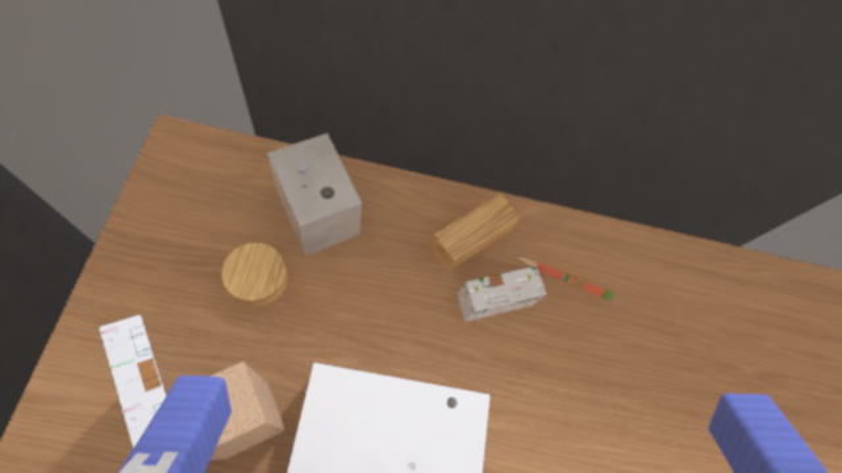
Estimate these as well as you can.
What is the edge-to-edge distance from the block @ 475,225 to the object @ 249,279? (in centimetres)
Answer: 15.0 cm
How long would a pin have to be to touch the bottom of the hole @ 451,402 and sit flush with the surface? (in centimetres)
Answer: 1.9 cm
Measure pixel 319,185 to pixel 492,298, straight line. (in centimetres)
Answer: 19.5 cm
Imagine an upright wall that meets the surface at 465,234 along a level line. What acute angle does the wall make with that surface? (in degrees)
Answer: 90°
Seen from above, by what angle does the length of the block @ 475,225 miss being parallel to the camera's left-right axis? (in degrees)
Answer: 36°
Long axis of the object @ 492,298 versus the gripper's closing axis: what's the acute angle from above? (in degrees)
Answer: 17°
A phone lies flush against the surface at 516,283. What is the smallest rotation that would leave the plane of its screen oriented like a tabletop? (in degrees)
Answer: 0°
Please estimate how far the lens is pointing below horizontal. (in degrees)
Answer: 66°
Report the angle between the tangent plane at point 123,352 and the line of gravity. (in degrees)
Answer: 76°
